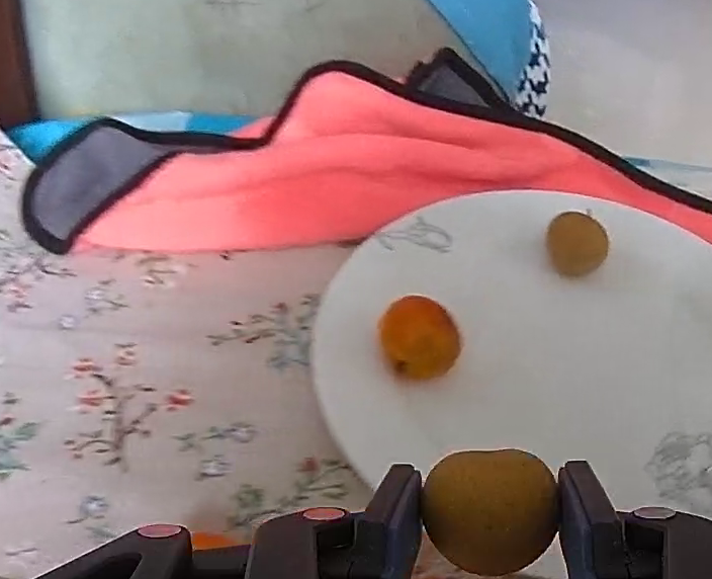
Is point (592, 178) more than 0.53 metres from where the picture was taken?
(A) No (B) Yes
(A)

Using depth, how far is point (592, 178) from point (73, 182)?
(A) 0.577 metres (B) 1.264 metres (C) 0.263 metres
(C)

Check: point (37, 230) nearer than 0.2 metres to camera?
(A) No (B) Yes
(A)

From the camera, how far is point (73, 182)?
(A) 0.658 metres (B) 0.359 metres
(B)

